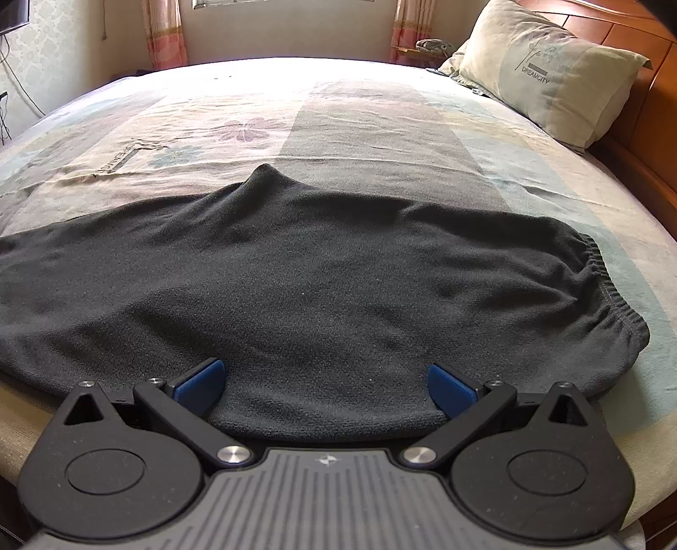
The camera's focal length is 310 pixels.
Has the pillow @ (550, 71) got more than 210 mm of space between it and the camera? yes
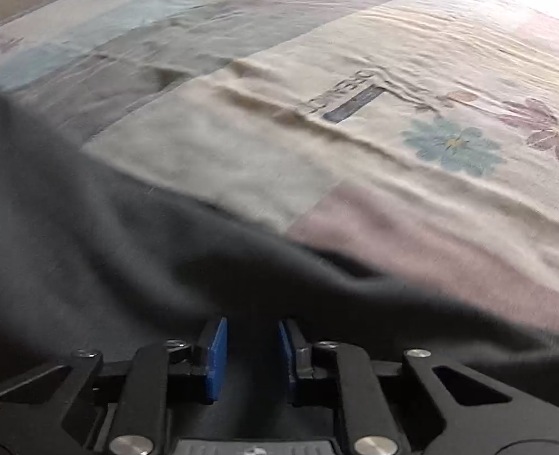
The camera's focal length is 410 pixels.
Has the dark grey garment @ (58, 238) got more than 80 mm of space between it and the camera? yes
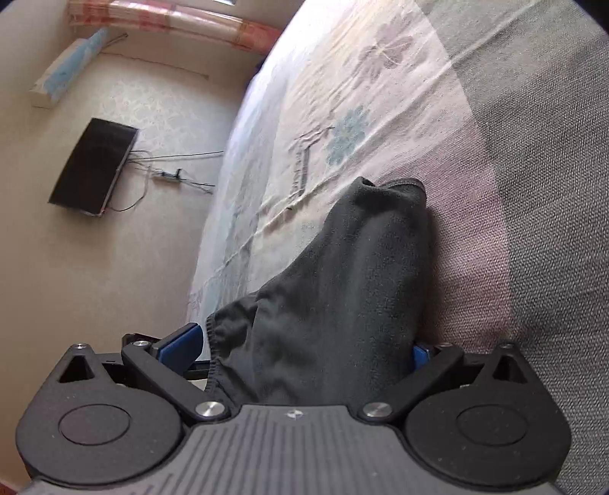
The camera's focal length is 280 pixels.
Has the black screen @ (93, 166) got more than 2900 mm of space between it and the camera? no
